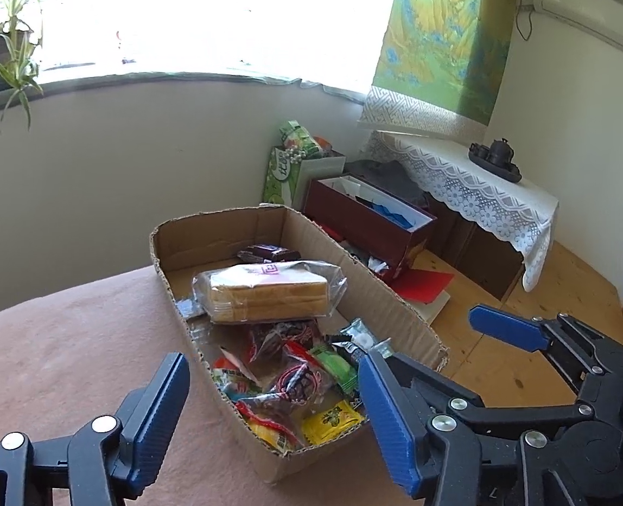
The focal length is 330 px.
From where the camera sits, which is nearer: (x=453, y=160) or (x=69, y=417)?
(x=69, y=417)

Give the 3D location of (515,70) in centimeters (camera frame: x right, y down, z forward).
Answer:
(135.8, -118.6, 163.5)

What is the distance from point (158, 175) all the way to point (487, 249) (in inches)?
49.06

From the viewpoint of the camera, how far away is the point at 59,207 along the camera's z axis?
21.00 inches

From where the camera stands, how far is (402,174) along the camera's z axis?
1119mm

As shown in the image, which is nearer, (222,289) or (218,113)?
(222,289)

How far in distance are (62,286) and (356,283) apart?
0.677 meters

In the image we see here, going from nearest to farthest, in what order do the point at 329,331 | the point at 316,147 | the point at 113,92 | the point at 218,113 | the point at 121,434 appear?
the point at 121,434 < the point at 329,331 < the point at 113,92 < the point at 218,113 < the point at 316,147

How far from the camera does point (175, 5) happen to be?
1044 millimetres

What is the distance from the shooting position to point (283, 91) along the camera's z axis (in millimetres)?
806

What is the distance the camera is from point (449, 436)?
6.8 centimetres

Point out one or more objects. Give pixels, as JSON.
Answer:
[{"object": "window sill", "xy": [171, 79]}]

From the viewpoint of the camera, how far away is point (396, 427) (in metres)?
0.075

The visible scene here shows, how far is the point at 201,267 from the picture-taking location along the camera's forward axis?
36.0 centimetres

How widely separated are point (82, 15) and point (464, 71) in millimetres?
1702

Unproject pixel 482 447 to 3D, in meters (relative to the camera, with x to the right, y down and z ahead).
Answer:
(0.045, 0.048, 0.066)

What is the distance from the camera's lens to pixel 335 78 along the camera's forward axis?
3.209 feet

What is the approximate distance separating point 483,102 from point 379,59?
3.740 ft
